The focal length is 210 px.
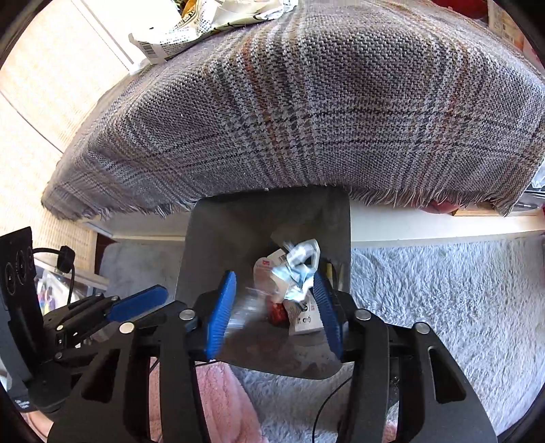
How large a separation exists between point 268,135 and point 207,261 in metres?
0.15

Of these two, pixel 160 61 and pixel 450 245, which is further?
pixel 450 245

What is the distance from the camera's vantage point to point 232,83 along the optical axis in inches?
3.80

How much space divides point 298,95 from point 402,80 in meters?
0.06

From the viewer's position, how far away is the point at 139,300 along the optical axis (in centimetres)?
14.1

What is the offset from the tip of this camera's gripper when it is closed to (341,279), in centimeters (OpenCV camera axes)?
(6.0, 1.2, 4.2)

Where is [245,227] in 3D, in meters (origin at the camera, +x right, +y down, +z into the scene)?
(-0.028, 0.003, 0.225)

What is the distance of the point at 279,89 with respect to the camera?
99 millimetres

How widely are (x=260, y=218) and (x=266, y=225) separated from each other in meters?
0.01

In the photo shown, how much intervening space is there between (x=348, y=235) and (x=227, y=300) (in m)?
0.13

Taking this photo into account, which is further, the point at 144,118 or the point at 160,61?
the point at 160,61

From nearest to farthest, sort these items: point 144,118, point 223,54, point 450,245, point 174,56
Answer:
point 223,54
point 144,118
point 174,56
point 450,245

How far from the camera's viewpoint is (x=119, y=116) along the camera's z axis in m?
0.12

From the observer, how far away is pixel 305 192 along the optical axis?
214 millimetres

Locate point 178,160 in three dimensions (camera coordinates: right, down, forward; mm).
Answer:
(-81, -56, 164)

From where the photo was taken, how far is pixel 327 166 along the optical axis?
0.16 m

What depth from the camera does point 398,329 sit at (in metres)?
0.07

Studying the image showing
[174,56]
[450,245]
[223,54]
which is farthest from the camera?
[450,245]

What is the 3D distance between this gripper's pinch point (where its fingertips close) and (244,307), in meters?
0.08

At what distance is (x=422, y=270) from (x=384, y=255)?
92 millimetres

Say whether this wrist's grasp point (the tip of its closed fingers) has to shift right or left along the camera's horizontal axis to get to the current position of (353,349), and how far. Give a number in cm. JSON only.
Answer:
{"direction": "right", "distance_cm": 2.8}

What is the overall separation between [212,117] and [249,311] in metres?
0.17

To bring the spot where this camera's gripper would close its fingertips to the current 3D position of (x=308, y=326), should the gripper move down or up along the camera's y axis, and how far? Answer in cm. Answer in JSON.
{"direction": "down", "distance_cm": 5.1}

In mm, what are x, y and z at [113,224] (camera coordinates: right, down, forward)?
(-541, -1, 570)

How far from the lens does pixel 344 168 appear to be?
6.24 inches

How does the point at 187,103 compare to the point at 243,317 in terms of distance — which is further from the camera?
the point at 243,317

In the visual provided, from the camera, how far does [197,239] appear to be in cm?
24.1
